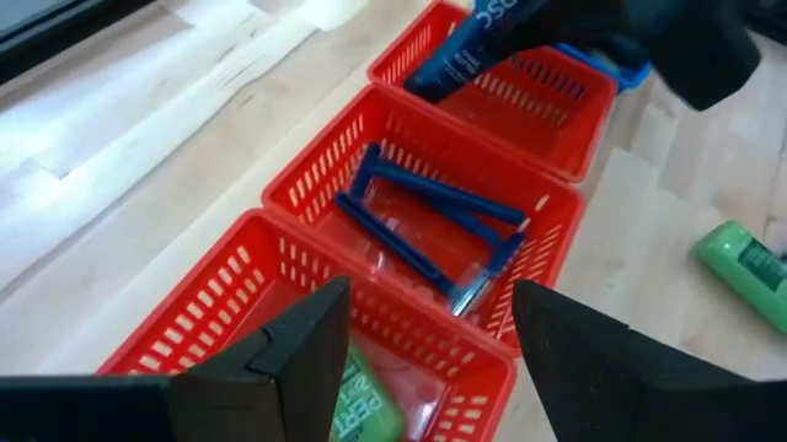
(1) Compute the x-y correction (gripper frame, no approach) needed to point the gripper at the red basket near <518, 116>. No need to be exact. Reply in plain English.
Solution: Go 9 centimetres right and 3 centimetres up.
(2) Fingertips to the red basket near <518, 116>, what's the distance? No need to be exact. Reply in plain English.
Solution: About 27 centimetres straight-line.
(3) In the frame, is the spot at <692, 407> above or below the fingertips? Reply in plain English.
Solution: In the frame, the spot at <692, 407> is below the fingertips.
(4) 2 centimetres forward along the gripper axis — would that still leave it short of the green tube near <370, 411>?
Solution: yes
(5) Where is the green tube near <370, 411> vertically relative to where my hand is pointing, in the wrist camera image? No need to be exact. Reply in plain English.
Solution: Go 9 centimetres down.
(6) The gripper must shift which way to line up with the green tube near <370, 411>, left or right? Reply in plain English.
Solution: For the green tube near <370, 411>, it's left.
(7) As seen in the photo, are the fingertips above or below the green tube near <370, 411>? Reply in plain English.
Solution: In the photo, the fingertips are above the green tube near <370, 411>.
